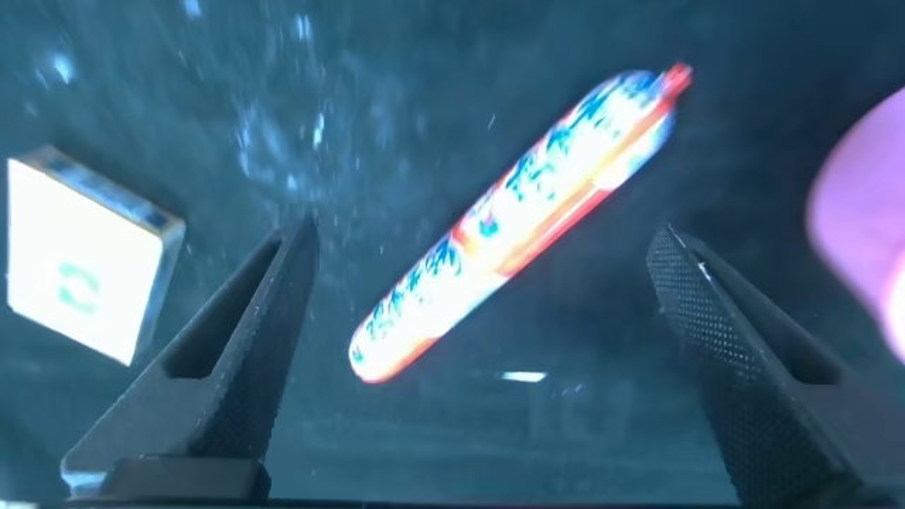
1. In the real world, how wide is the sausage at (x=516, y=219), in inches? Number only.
1.1
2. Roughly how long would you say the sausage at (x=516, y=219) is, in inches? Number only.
6.7
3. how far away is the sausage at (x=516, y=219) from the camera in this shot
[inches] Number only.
5.9
